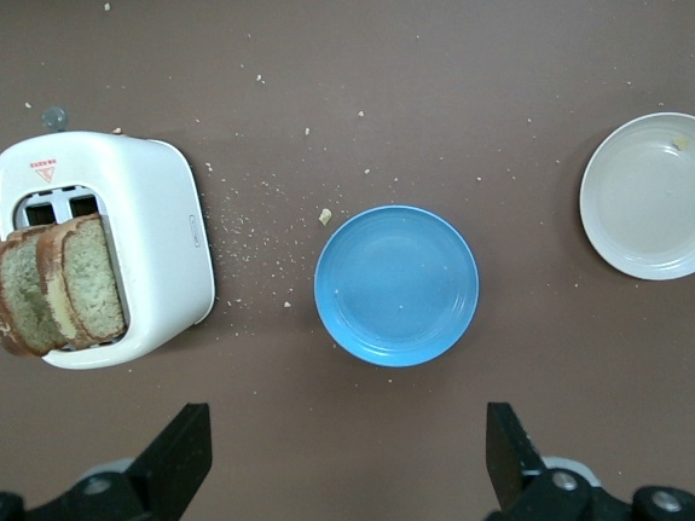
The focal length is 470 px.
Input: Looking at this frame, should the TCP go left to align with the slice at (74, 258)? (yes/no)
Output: Yes.
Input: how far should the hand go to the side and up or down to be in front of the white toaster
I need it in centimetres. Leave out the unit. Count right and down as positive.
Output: -28.0, -9.3
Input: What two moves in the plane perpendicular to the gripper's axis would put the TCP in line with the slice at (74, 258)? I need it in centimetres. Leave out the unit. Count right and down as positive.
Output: -24.7, -2.4
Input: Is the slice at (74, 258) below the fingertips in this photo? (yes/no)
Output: No.
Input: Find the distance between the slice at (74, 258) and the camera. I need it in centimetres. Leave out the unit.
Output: 39.0
